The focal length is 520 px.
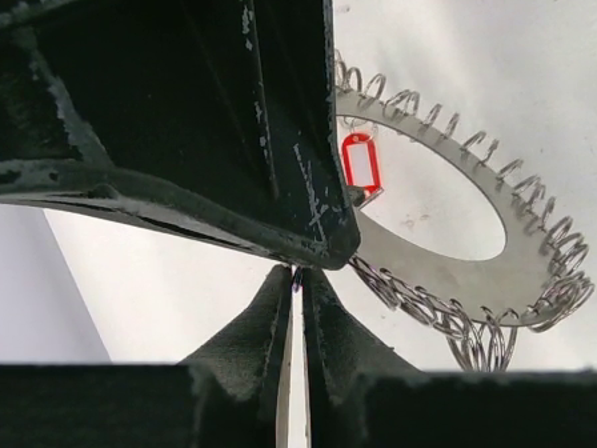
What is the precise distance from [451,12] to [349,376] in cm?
27.6

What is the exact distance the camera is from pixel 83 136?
6.6 centimetres

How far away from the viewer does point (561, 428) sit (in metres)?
0.032

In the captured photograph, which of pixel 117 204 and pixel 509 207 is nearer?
pixel 117 204

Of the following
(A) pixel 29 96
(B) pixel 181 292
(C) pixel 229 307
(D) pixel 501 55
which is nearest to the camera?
(A) pixel 29 96

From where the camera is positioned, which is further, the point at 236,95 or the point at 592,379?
the point at 236,95

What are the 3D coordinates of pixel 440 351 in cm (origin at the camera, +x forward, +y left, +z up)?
(37.9, -10.3, -9.2)

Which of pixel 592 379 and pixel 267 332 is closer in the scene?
pixel 592 379

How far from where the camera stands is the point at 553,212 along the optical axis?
0.299 m

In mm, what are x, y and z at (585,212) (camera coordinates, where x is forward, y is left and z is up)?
(289, -161, 6)

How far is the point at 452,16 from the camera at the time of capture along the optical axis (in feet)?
0.971

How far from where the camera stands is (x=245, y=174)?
102 millimetres

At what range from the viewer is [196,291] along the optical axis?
21.02 inches

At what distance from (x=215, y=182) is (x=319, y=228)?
35mm

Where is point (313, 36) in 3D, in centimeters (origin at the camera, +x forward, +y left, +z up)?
(10.6, -0.3, 3.8)

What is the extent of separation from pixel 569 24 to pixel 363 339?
247 millimetres

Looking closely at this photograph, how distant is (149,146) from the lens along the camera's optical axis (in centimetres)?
8.4

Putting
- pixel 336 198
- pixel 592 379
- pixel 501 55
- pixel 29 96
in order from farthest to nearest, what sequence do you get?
pixel 501 55 > pixel 336 198 > pixel 29 96 > pixel 592 379

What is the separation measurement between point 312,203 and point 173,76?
0.149ft

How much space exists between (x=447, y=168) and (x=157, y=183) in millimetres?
277

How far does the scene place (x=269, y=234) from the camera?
107 mm

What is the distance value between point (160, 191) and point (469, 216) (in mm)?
284

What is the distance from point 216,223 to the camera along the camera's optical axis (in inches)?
3.61
